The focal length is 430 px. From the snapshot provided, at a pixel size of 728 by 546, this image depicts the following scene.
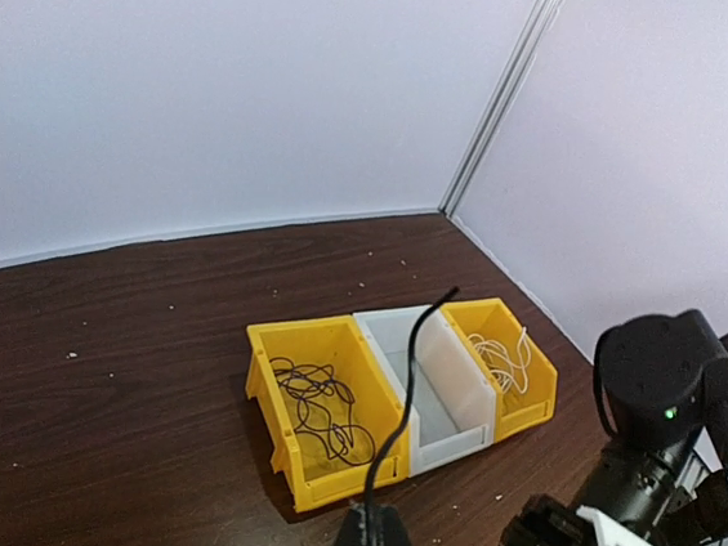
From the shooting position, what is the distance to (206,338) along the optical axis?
1.585ft

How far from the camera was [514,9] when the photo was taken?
0.684 meters

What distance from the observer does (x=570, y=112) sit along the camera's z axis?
2.360 feet

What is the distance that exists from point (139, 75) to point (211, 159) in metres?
0.169

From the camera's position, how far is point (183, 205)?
607 millimetres

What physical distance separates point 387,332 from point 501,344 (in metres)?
0.177

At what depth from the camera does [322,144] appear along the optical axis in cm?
68.3

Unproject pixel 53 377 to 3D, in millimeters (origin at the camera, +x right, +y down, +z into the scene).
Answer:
(-328, 105, 367)

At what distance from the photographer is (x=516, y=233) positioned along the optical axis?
85.7 centimetres

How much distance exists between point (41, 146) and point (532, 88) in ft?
2.746

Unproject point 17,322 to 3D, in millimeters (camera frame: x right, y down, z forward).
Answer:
(-408, 51, 395)

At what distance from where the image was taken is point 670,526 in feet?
1.418

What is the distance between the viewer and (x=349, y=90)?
63.9cm

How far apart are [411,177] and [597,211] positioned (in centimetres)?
36.8

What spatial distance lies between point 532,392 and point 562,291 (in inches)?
13.03

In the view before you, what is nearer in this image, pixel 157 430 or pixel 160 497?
pixel 160 497

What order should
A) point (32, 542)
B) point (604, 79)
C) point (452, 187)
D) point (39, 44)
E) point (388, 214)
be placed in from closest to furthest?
1. point (32, 542)
2. point (39, 44)
3. point (604, 79)
4. point (388, 214)
5. point (452, 187)

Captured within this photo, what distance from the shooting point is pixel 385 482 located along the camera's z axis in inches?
15.04

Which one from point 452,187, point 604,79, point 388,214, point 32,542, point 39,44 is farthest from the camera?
point 452,187

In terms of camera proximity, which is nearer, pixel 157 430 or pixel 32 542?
pixel 32 542

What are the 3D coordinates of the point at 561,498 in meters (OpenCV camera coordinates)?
(0.247, 0.278, 0.450)

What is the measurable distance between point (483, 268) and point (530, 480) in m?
0.438

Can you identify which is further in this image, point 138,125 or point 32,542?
point 138,125
